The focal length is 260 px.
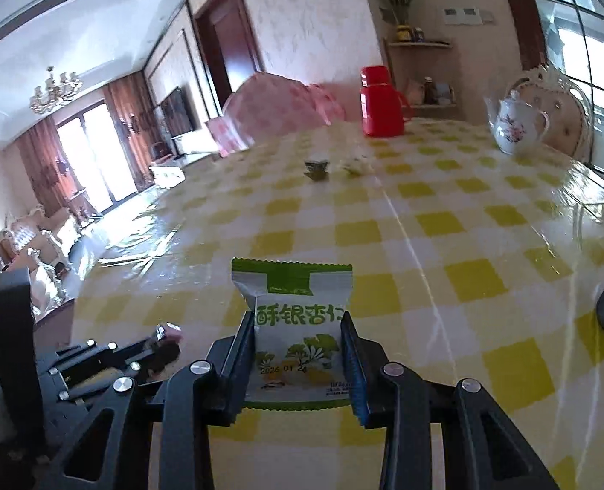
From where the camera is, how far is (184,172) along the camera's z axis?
2997mm

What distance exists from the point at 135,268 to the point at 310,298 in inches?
15.63

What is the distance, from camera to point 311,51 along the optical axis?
52.68 inches

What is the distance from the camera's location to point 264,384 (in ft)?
0.31

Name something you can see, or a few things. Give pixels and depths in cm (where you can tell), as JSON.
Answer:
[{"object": "pink cover", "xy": [278, 103], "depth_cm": 132.6}, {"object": "red thermos jug", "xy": [381, 103], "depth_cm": 69.6}, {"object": "white flowered teapot", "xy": [515, 127]}]

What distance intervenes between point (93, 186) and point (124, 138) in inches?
45.24

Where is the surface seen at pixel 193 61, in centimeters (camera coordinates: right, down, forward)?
(-125.6, -217.5, 233.0)

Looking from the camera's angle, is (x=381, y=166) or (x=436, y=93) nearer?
(x=381, y=166)

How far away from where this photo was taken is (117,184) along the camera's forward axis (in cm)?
431.3

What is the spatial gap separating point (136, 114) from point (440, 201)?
5787 millimetres

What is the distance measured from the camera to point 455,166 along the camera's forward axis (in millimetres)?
466

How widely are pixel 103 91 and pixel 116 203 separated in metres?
2.44

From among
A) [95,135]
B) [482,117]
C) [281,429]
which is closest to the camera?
[281,429]

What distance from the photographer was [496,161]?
463mm

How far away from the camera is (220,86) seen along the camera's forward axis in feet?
7.62

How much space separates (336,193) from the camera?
1.476 ft

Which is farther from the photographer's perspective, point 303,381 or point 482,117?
point 482,117

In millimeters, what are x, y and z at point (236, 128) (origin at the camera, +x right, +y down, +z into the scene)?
(-351, -629, 1290)
